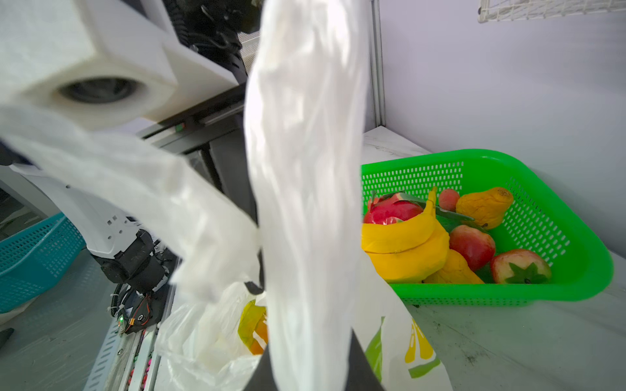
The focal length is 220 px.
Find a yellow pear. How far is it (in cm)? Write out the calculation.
Position in the image: (484, 206)
Edges: (474, 221), (492, 188)
Size in the image = √((492 - 474)² + (221 - 188)²) = 38 px
True size ≈ 5.7 cm
Distance = focal length · true size / size in the image = 220 · 5.7 / 38 = 33.0 cm
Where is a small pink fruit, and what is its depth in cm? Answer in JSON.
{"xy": [449, 199], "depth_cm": 40.9}
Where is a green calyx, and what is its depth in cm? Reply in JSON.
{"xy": [522, 267], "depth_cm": 27.3}
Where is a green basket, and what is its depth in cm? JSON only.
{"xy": [555, 290], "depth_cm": 22.0}
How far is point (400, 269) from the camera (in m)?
0.274
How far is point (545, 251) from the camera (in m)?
0.289
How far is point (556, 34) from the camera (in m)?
0.306
